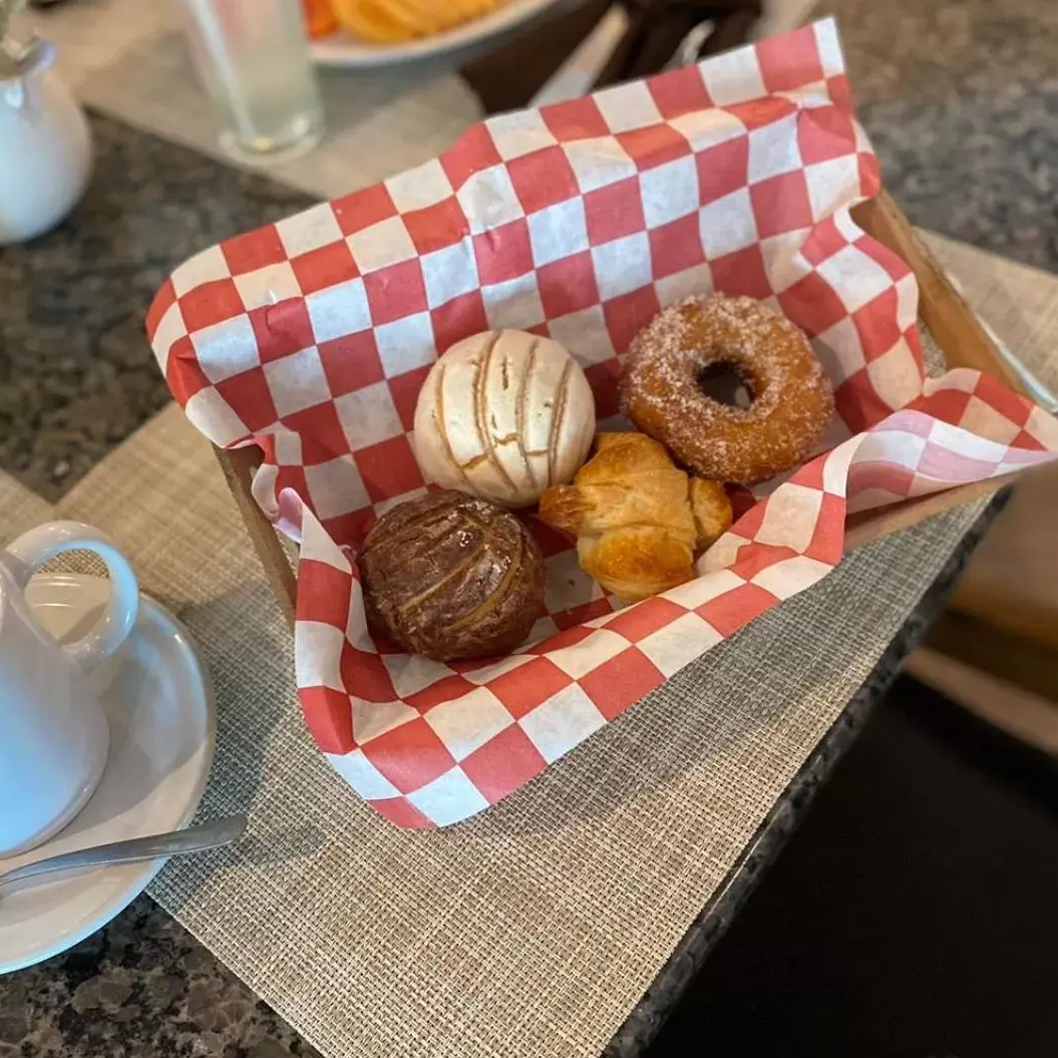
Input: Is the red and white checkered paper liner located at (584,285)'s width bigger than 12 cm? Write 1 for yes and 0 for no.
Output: 1
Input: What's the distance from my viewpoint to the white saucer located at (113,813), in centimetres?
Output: 46 cm.
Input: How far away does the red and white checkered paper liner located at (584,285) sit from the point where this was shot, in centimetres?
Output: 55 cm.
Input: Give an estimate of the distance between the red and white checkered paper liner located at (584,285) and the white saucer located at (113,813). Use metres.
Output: 0.26 m.
